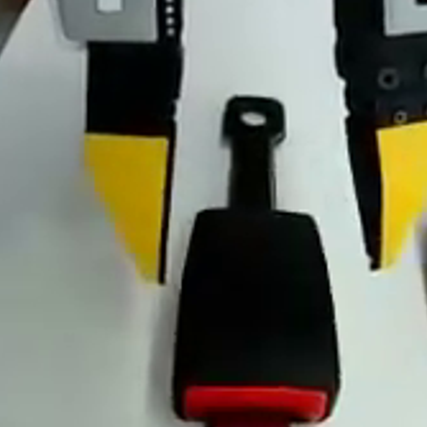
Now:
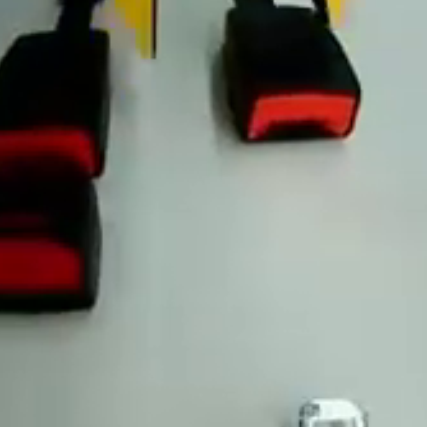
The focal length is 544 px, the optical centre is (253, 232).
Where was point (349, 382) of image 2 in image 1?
out of view
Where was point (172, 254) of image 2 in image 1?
out of view
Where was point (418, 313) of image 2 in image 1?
out of view
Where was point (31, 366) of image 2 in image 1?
out of view
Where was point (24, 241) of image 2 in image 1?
out of view
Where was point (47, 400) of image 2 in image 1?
out of view
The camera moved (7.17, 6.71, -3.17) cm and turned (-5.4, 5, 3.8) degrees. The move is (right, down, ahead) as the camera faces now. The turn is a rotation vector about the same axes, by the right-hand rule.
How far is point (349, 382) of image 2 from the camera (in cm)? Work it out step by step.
Match in image 1: out of view, so can't triangulate
Depth by eye ≈ 18.8 cm
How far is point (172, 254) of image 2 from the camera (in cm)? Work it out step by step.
Match in image 1: out of view, so can't triangulate
Depth by eye ≈ 20.5 cm
